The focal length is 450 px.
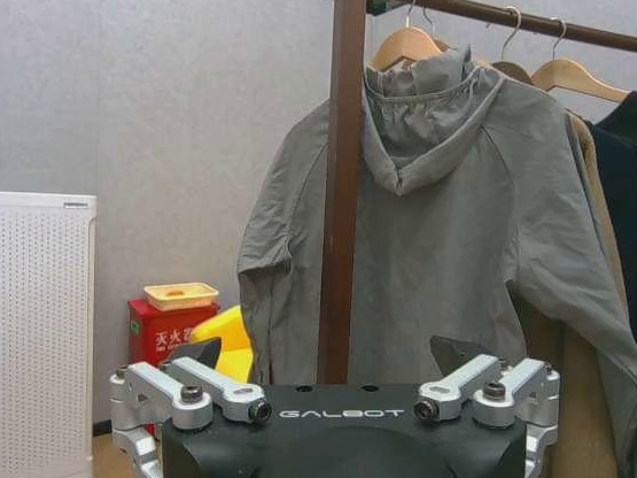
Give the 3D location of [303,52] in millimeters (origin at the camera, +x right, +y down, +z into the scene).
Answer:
(-80, -990, 2394)

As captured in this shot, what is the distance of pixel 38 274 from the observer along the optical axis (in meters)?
1.350

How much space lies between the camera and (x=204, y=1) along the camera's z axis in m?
2.024

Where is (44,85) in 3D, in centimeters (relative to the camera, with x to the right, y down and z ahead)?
(-102.6, -57.3, 164.5)

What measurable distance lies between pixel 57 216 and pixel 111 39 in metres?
0.847

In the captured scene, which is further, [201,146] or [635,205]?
[201,146]

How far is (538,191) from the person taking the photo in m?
0.536

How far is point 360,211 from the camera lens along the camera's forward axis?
701 mm

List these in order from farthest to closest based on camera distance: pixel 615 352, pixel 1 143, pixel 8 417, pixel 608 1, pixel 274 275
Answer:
pixel 608 1
pixel 1 143
pixel 8 417
pixel 274 275
pixel 615 352

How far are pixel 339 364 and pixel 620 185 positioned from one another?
1.607 feet

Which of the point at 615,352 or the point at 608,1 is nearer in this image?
the point at 615,352

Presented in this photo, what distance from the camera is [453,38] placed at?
2214mm

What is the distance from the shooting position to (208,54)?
2.055 meters

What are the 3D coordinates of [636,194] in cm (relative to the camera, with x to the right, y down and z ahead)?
(45.9, -6.4, 66.2)

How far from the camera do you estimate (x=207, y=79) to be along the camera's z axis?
2.060m

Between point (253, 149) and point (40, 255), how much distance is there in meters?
1.149

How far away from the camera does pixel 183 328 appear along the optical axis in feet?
6.090

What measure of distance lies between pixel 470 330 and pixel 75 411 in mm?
1395

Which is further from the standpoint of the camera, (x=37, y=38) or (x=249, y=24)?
(x=249, y=24)

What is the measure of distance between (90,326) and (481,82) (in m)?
1.374

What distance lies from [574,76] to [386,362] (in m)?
0.547

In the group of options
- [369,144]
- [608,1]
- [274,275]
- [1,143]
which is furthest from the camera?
[608,1]

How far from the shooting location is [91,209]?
142.5cm
